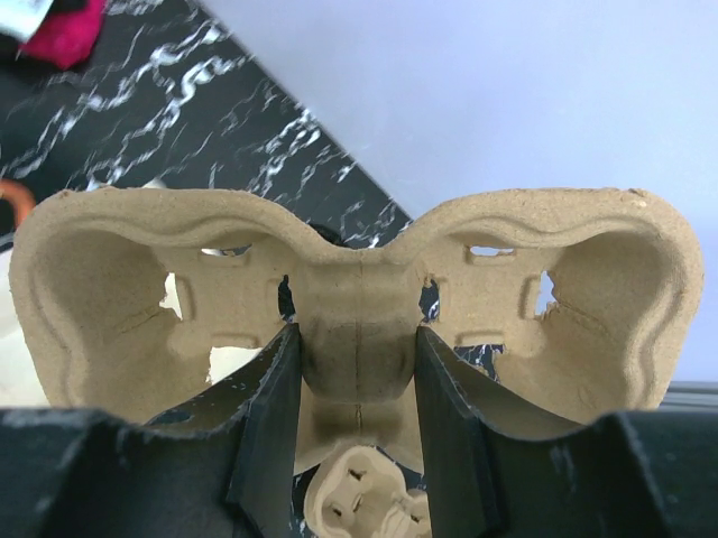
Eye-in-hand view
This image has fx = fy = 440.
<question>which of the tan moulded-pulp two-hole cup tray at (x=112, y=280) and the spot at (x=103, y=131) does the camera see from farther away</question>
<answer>The spot at (x=103, y=131).</answer>
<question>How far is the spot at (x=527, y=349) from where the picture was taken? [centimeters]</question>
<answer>Approx. 18.5 centimeters.</answer>
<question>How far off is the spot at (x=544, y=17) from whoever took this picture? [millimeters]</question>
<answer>Approx. 373 millimeters.</answer>
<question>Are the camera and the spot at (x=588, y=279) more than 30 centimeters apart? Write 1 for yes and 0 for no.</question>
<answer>0</answer>
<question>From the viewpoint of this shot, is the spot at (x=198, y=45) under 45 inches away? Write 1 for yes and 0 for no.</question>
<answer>1</answer>
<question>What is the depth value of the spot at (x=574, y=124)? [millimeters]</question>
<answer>Approx. 433 millimeters.</answer>
